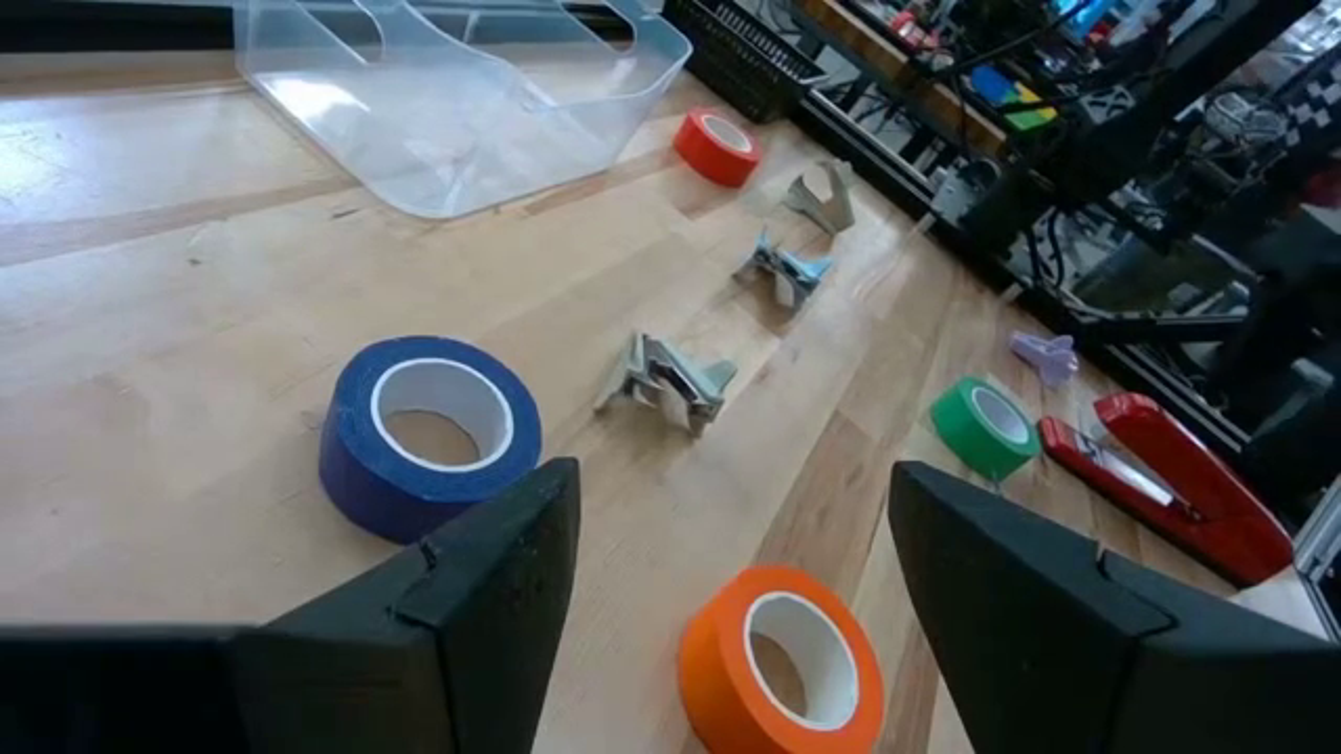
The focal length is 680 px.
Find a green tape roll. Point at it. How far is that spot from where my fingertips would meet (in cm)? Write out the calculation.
Where the fingertips would meet: at (738, 501), depth ≈ 11.0 cm
Green tape roll: at (985, 422), depth ≈ 39.2 cm
Forward = object depth − fingertip depth = 39.2 − 11.0 = 28.2 cm
Right of the fingertips ≈ 17.0 cm
Down from the fingertips ≈ 0.4 cm
Straight-line distance = √(forward² + right² + down²) = √(28.2² + 17.0² + 0.4²) = 32.9 cm
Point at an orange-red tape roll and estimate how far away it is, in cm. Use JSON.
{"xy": [780, 654], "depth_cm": 23.5}
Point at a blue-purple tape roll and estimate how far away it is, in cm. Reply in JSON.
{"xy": [430, 436], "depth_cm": 22.4}
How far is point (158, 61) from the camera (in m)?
0.279
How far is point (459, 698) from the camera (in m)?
0.062
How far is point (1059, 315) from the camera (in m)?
0.683
